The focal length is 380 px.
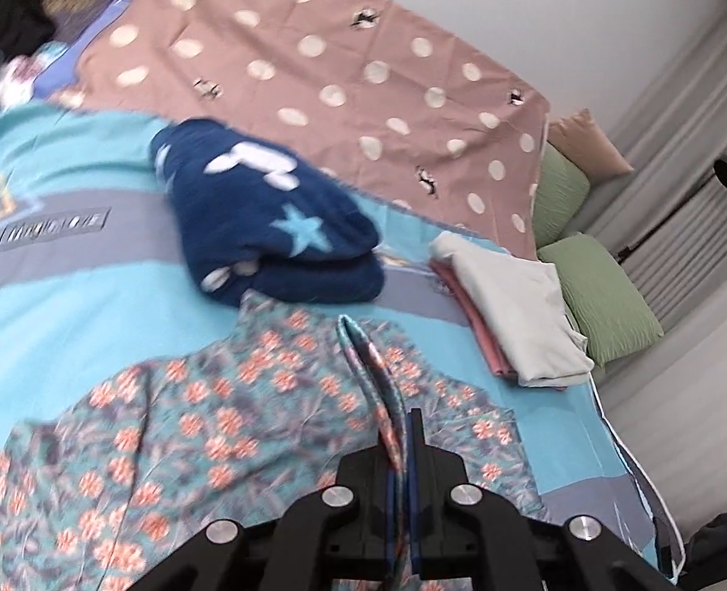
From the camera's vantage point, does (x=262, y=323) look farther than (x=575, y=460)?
No

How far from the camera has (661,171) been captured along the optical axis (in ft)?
3.836

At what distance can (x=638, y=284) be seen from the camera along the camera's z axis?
1.210m

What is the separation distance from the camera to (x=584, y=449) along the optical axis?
481 mm

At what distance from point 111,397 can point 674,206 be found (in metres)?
1.728

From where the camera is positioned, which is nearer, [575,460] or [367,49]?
[575,460]

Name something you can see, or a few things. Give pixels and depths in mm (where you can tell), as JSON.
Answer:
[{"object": "green pillows", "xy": [599, 293], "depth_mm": 1140}, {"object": "blue bedcover", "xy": [36, 318]}]

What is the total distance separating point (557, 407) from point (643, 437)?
3.271ft

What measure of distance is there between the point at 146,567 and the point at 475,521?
21.4cm

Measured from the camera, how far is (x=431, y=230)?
87.4 centimetres

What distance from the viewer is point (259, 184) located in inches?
13.08

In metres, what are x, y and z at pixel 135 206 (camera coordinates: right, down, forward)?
(-0.274, -0.110, 0.388)

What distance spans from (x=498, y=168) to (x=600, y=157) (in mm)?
535

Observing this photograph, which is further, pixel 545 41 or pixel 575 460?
pixel 545 41

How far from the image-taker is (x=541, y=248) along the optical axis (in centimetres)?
139.7

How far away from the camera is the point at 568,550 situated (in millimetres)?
53

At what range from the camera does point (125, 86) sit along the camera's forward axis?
0.592 m

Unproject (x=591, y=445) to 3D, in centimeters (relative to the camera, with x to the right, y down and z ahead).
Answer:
(37.9, 24.9, 51.7)
